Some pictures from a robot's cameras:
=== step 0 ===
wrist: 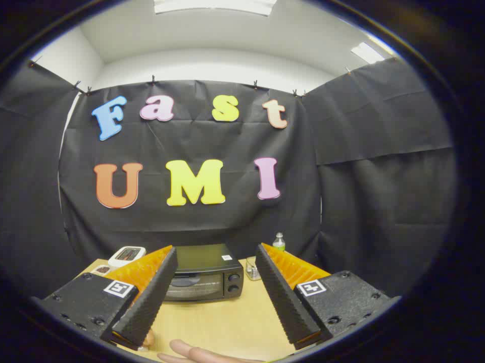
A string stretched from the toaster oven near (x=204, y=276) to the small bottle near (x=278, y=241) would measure 42.1cm.
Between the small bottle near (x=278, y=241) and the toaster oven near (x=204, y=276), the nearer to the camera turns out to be the toaster oven.
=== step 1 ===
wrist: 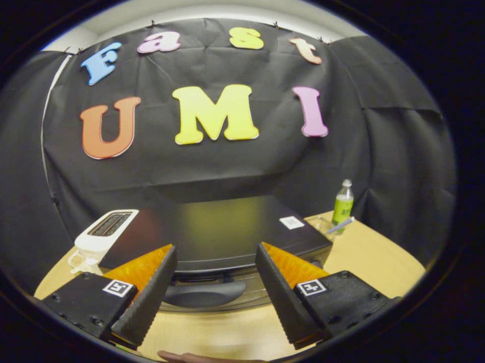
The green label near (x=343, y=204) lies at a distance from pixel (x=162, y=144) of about 71.1cm.
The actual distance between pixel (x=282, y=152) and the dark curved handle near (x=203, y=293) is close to 66.6cm.
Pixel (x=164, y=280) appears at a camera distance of 8.9cm.
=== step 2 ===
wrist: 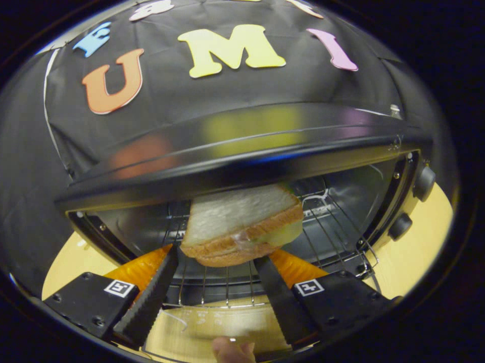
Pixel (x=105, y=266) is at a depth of 18.2cm.
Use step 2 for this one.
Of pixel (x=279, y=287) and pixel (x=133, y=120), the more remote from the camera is pixel (x=133, y=120).
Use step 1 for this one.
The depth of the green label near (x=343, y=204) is 44.4cm.
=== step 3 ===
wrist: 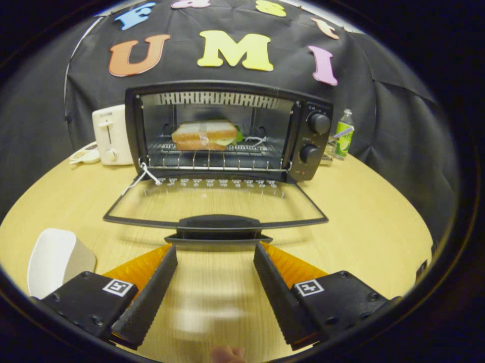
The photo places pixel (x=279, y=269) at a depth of 9.7cm.
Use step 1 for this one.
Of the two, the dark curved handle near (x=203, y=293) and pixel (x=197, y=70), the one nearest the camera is the dark curved handle near (x=203, y=293).
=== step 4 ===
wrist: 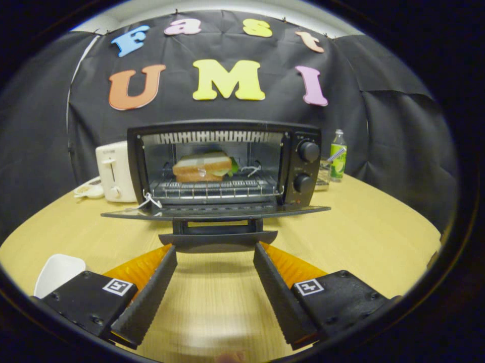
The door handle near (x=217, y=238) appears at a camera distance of 13.8cm.
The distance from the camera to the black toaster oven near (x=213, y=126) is 23.2cm.
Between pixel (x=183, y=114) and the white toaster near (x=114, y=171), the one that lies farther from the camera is pixel (x=183, y=114).
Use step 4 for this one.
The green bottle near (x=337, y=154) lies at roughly 41.2cm from the camera.
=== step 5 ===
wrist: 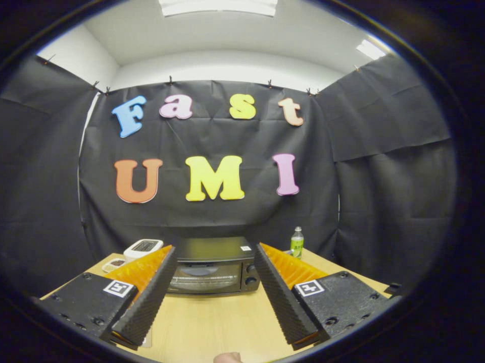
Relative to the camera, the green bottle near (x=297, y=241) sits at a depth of 67.5cm.
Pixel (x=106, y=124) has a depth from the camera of 80.3cm.
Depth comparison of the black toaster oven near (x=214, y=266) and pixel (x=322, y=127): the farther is pixel (x=322, y=127).
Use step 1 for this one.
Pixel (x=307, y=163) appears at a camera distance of 73.1cm.
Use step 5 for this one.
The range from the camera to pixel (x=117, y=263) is 51.6cm.
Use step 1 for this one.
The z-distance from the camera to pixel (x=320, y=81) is 64.8cm.
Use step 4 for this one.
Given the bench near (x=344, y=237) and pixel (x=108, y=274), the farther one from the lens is the bench near (x=344, y=237).
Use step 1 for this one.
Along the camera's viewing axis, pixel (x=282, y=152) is 69.1cm out.
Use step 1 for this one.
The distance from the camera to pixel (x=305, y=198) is 76.6cm.
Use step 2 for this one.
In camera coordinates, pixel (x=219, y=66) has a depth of 42.8cm.
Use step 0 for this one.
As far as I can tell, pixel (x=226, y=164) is 101.8cm from the camera.
